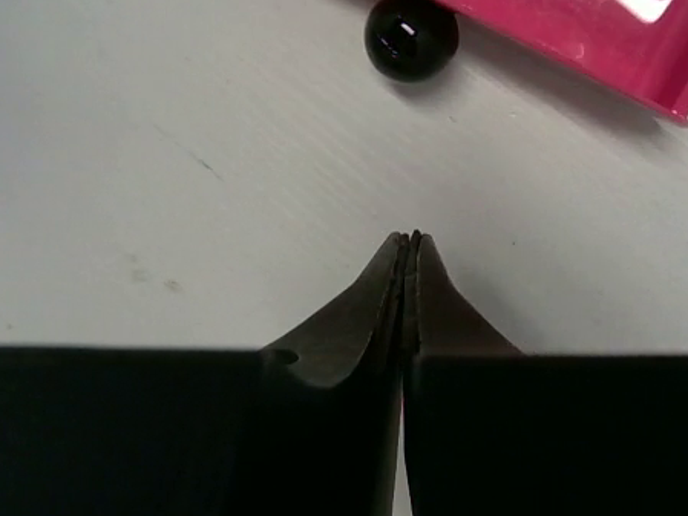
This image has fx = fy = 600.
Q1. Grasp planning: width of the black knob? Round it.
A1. 3 centimetres

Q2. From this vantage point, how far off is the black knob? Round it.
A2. 18 centimetres

